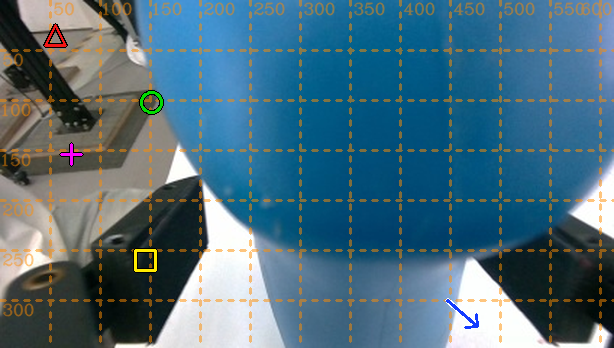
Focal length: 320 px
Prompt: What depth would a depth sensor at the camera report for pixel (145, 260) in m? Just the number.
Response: 0.07

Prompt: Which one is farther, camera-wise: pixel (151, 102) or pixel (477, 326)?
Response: pixel (151, 102)

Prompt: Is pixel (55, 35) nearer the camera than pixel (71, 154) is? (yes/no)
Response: no

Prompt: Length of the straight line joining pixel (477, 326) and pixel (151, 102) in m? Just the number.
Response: 1.78

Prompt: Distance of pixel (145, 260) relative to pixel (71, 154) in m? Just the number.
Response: 1.66

